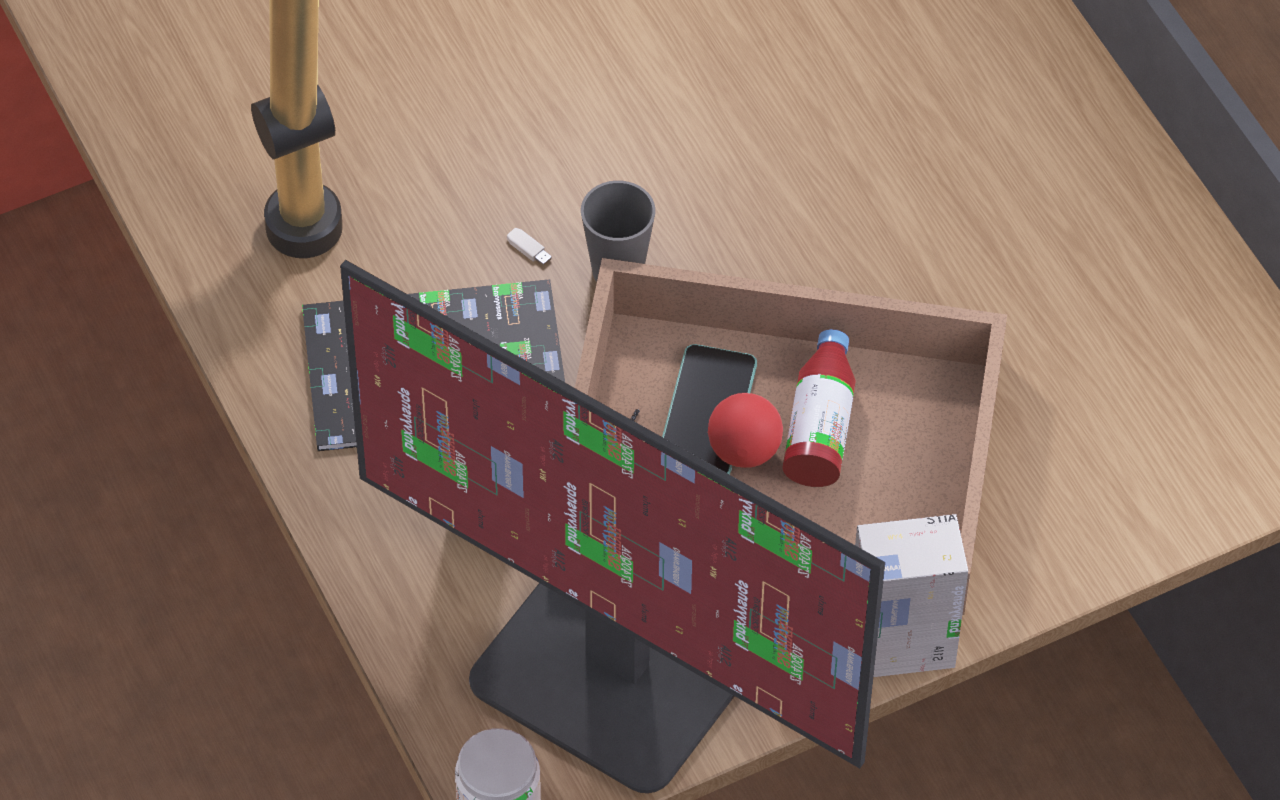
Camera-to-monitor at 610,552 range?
12.1 ft
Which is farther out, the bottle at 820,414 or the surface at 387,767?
The surface at 387,767
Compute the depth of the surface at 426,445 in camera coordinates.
12.3 ft
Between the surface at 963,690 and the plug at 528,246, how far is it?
3.2 ft
